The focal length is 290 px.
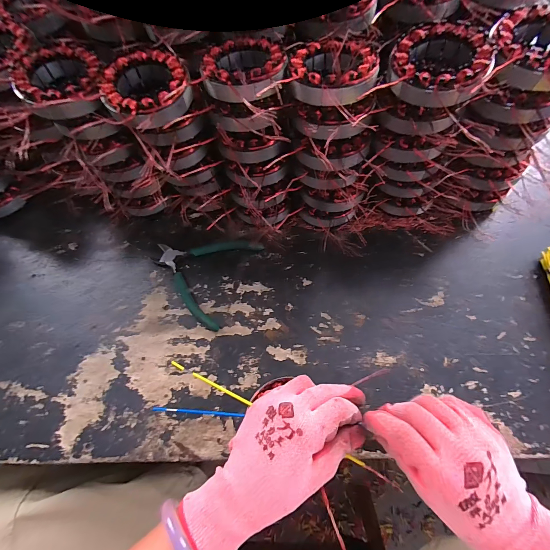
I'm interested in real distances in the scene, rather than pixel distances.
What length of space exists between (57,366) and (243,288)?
23.7 cm

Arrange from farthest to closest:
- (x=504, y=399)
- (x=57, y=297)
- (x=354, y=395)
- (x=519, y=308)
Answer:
(x=57, y=297), (x=519, y=308), (x=504, y=399), (x=354, y=395)

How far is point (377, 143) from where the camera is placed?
12.98 inches

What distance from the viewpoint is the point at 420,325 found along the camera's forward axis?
0.344 meters

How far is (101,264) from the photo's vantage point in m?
0.419

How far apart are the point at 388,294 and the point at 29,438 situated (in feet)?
1.432

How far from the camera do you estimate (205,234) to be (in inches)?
16.70

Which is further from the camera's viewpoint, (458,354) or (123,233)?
(123,233)

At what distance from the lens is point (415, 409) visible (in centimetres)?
22.5

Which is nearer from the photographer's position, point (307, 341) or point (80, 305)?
point (307, 341)

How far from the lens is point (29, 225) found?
437 mm

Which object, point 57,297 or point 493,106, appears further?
point 57,297

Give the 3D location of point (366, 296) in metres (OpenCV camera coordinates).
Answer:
(0.116, 0.027, 0.368)

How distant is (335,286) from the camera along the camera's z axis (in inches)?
14.84

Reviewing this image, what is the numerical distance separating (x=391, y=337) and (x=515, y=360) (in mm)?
131

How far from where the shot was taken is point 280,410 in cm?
23.6

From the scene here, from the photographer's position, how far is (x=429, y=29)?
28.4 centimetres

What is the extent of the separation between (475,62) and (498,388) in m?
0.318

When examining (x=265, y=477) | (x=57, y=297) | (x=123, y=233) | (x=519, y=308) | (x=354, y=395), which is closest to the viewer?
(x=265, y=477)

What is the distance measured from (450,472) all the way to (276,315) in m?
0.219

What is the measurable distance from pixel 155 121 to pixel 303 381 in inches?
11.55

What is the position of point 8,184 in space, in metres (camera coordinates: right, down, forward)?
(-0.391, -0.133, 0.429)

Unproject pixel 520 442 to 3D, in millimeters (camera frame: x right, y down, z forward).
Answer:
(238, 163, 283)
